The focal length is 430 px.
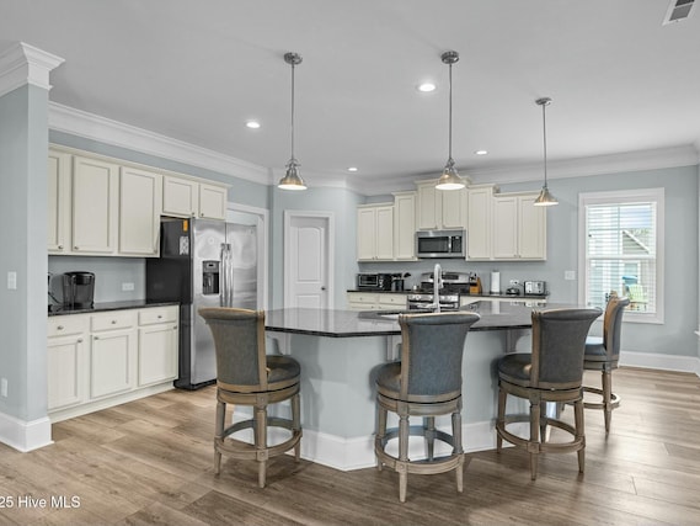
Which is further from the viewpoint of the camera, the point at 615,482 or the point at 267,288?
the point at 267,288

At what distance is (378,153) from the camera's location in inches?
208

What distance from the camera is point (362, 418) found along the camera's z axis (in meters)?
2.71

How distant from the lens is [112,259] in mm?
4350

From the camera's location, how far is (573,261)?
5.54m

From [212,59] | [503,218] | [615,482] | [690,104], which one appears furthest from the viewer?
[503,218]

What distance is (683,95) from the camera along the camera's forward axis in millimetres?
3436

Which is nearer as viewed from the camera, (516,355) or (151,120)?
(516,355)

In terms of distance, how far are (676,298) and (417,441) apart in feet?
14.0

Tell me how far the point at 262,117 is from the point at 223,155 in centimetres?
155

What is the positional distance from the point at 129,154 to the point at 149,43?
201 centimetres

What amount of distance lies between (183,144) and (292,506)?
4.08m

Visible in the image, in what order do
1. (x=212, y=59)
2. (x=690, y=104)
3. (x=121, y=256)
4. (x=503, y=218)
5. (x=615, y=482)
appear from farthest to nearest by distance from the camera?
(x=503, y=218), (x=121, y=256), (x=690, y=104), (x=212, y=59), (x=615, y=482)

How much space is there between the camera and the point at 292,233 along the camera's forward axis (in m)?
6.36

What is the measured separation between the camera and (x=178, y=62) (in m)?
2.99

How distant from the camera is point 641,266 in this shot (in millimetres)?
5263

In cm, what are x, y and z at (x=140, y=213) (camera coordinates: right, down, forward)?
(-209, -49, 433)

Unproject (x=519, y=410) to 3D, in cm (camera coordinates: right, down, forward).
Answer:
(119, 103, 296)

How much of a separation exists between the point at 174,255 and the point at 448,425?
318cm

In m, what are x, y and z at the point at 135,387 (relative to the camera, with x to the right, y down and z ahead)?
(-2.00, 1.16, 4.06)

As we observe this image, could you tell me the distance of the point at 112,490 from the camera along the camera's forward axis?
7.98 feet

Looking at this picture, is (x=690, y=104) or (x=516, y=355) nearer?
(x=516, y=355)

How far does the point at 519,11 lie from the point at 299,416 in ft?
8.84
